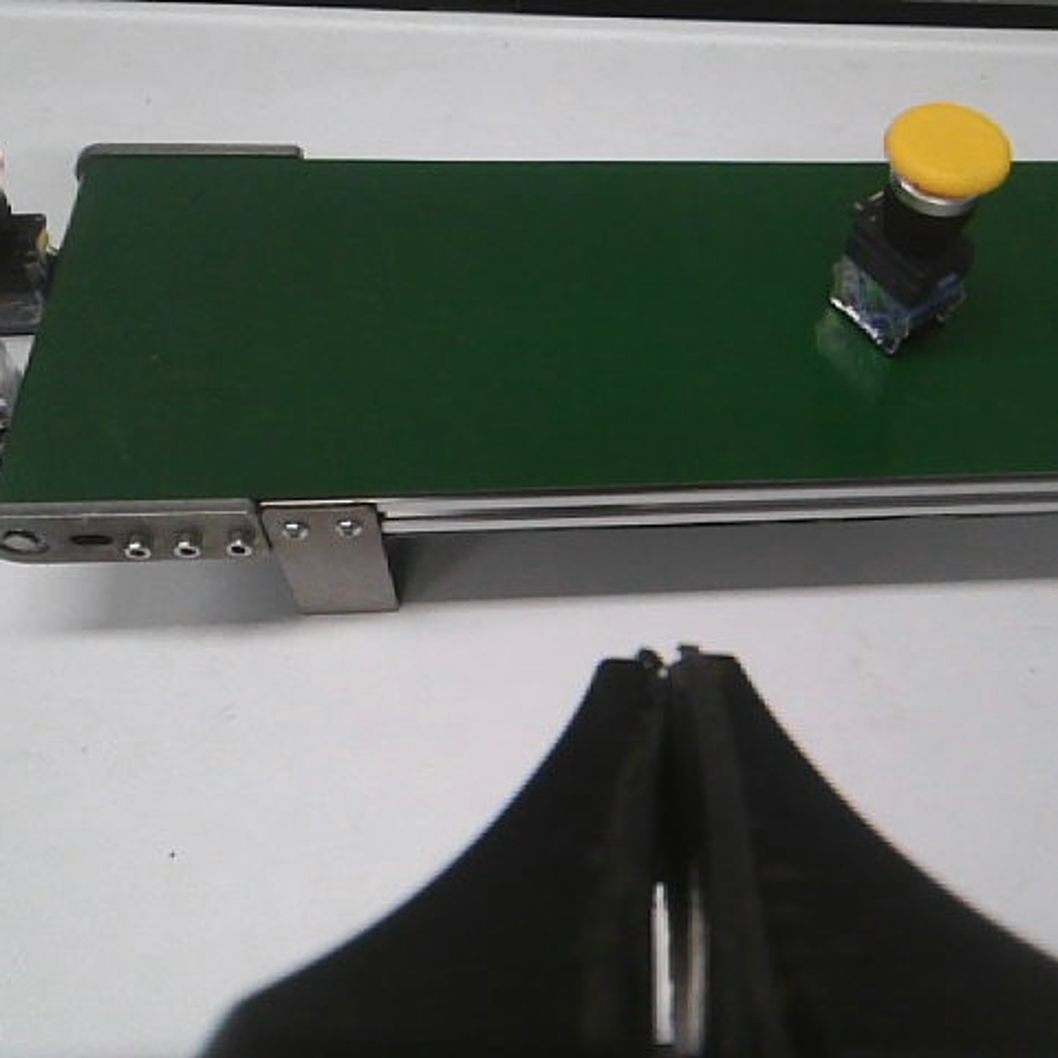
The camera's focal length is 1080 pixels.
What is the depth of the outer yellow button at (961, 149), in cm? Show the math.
Actual span ≈ 3.7 cm
Edge pixels: (887, 149), (1010, 149)
Span in pixels = 1010 - 887 = 123 px
Depth = focal length · actual span / span in pixels = 1080 · 3.7 / 123 = 32.5 cm
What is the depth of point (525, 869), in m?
0.075
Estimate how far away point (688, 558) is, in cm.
40.4
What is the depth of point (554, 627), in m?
0.384
